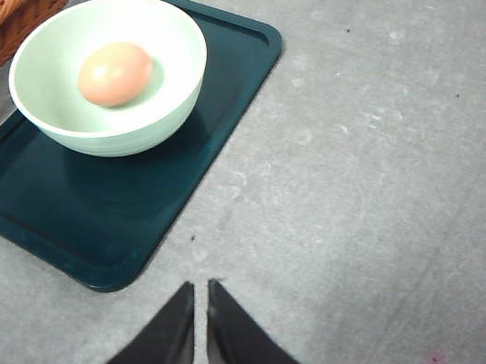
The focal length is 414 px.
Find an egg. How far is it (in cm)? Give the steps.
Position in the image: (114, 74)
Edge pixels: (84, 97), (145, 51)
Size in pixels = sqrt((145 - 84)^2 + (97 - 51)^2) = 76 px
True size ≈ 5.7 cm
Distance from the camera = focal length * true size / size in pixels = 414 * 5.7 / 76 = 31.1 cm
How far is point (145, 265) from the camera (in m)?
0.272
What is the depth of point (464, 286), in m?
0.255
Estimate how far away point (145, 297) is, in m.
0.262
